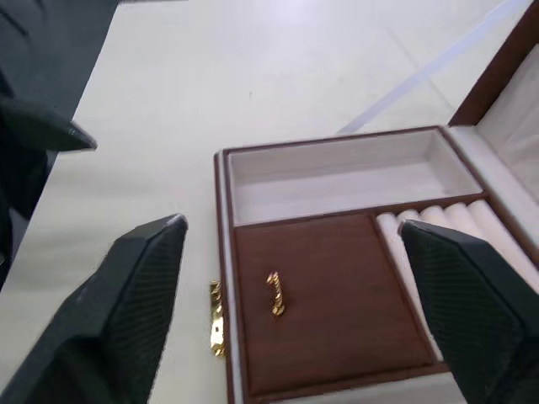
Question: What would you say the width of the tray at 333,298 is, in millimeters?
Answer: 77 millimeters

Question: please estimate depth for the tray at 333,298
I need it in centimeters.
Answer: 15.0 centimeters

